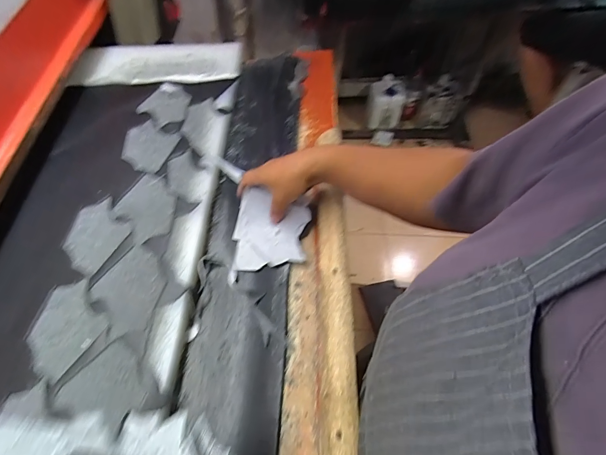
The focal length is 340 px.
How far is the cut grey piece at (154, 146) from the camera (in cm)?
64.5
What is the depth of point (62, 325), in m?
0.477
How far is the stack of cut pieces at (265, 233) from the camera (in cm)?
53.7
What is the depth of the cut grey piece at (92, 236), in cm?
56.3
